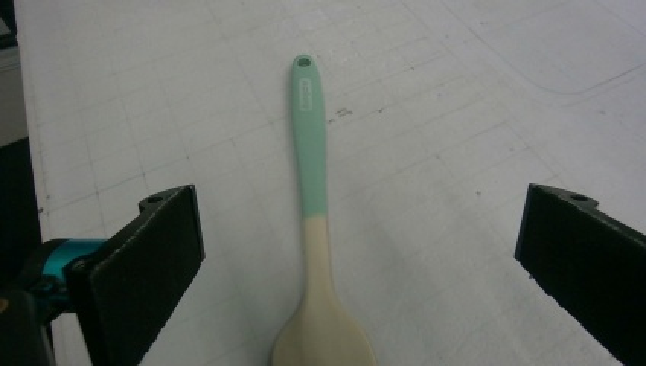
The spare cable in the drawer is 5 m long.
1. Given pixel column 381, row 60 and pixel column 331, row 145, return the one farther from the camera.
pixel column 381, row 60
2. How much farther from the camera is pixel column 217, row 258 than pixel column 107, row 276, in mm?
92
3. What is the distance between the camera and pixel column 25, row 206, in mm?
163
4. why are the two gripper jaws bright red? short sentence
The gripper jaws aren't red, they're black.
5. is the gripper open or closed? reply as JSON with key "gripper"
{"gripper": "open"}
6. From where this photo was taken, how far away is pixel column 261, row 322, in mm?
139
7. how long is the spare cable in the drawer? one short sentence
The spare cable is 5 m long.
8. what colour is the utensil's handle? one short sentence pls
The handle is mint green.
